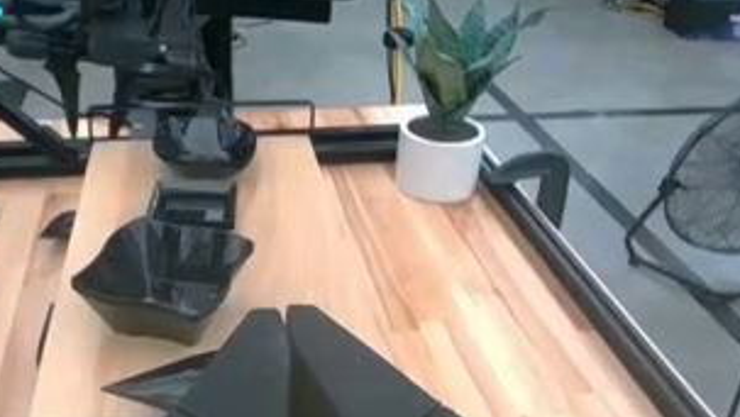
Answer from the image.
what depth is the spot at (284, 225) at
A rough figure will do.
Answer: 58 cm
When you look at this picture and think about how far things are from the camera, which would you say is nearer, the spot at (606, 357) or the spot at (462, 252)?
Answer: the spot at (606, 357)
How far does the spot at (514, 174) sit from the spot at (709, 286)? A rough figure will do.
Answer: 163 cm
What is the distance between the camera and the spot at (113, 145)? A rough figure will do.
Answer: 68 cm
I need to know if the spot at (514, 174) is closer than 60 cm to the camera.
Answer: nope
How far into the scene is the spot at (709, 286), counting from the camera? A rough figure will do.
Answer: 239 cm
